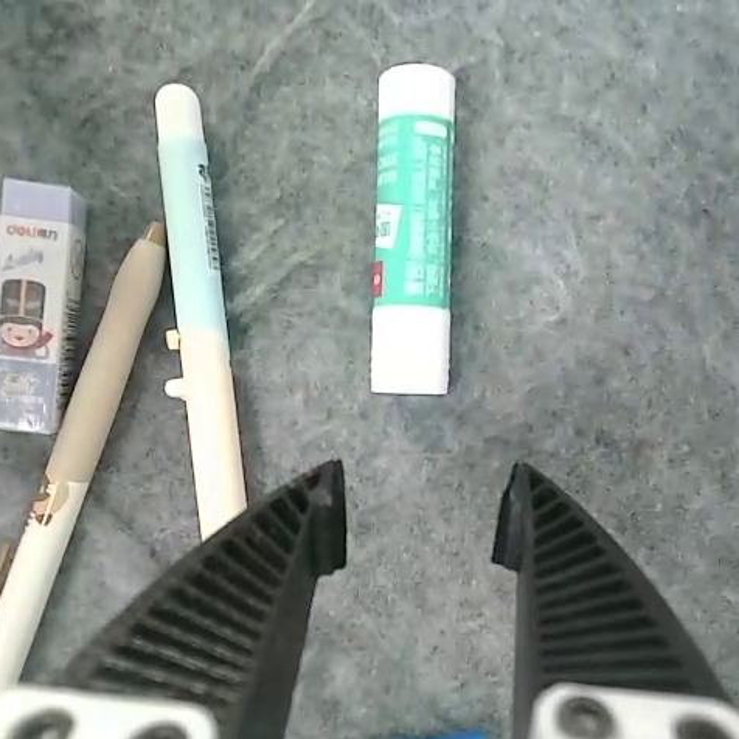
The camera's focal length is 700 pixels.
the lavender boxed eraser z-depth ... 17.1cm
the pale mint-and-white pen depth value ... 17.9cm
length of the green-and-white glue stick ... 8.5cm
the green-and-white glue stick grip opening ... 1.9cm
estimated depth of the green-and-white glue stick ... 17.7cm
